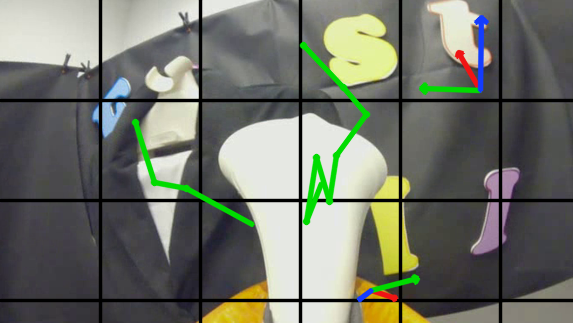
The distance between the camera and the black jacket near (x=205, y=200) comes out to 11 inches.
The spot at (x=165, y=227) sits 12 inches from the camera.
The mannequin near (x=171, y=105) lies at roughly 13 inches from the camera.
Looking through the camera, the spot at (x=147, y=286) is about 11 inches away.
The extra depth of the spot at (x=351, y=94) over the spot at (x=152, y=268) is 16 inches.
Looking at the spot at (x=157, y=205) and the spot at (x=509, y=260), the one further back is the spot at (x=509, y=260).
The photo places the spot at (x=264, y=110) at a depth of 12 inches.
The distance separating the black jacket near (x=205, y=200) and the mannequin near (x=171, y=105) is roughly 6 inches.
